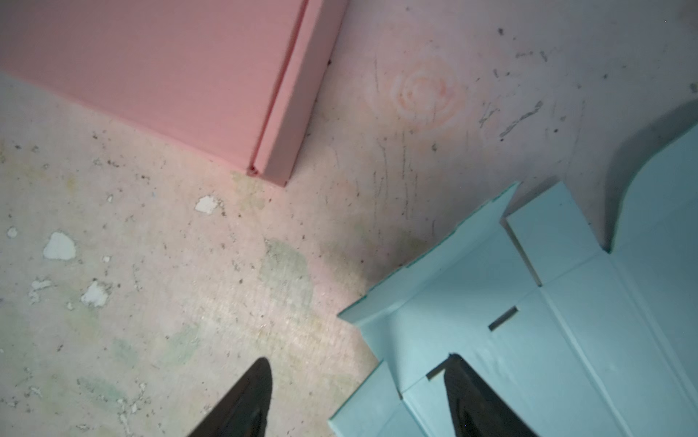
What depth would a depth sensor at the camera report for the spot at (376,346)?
0.141 m.

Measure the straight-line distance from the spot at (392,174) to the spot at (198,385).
0.179 m.

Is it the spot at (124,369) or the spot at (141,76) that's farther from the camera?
The spot at (124,369).

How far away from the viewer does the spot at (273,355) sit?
0.158 m.

